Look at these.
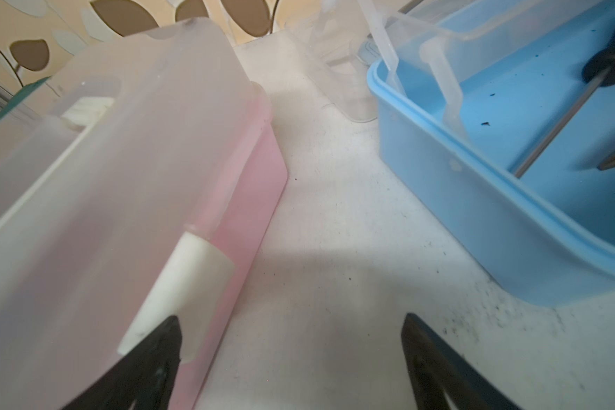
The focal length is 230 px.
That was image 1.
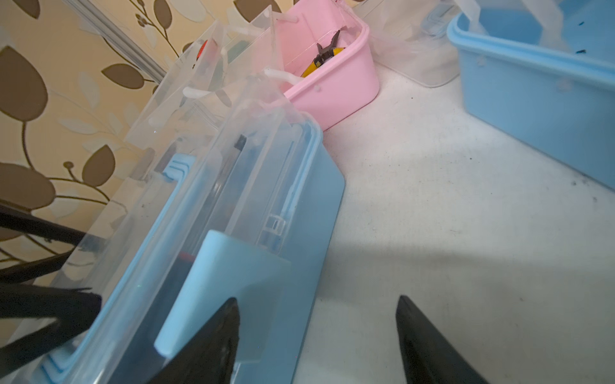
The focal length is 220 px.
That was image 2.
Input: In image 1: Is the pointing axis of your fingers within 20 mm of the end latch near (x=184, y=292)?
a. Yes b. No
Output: b
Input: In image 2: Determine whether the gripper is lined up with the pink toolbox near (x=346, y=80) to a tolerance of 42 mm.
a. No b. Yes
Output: a
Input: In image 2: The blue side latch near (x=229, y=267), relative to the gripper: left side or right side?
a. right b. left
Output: b
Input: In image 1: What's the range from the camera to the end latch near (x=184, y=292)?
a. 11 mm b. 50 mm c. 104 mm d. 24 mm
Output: c
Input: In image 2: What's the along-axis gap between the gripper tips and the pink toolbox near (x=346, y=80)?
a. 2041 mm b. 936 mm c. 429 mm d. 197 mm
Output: d
